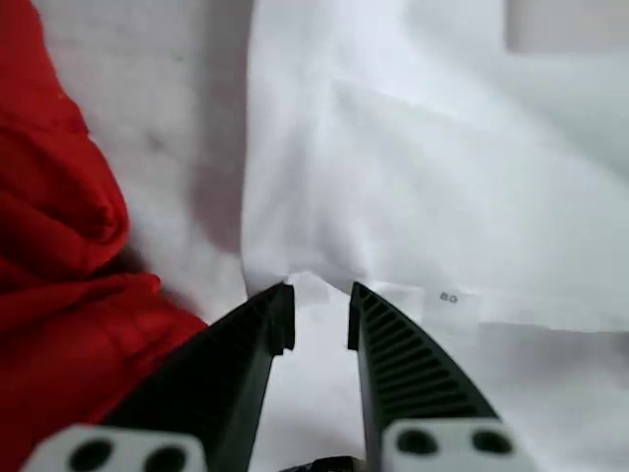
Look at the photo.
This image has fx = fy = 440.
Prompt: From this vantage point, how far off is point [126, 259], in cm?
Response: About 14.1cm.

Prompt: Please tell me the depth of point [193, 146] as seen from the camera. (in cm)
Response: About 11.8cm.

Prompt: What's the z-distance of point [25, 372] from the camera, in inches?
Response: About 3.7in.

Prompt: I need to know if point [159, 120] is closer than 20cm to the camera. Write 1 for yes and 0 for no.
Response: 1

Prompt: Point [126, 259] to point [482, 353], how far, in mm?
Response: About 146mm.

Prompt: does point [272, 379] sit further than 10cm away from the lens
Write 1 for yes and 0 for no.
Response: 1

